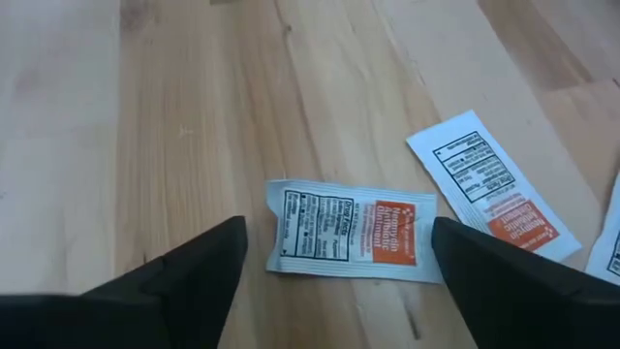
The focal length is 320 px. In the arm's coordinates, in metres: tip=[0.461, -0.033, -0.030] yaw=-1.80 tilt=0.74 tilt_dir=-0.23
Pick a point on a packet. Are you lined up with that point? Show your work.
Packet: at (354, 231)
Going straight down, the gripper lands at: (340, 228)
Error right in the image: about 0.005 m
Error up in the image: about -0.001 m
Image right, in the arm's axes = (cos(yaw), sin(yaw)) = (cos(-1.80), sin(-1.80)) = (-0.227, -0.974)
Image up, in the arm's axes = (-sin(yaw), cos(yaw)) = (0.974, -0.227)
Move = error right * image right + error up * image up = 0.005 * (-0.227, -0.974) + (-0.001) * (0.974, -0.227) = (-0.002, -0.005) m
Goal = tip + move = (0.461, -0.033) + (-0.002, -0.005) = (0.459, -0.038) m
Length of the move = sqrt((-0.002)^2 + (-0.005)^2) = 0.005 m
Lined up (within 0.02 m)? 0.005 < 0.02, so yes
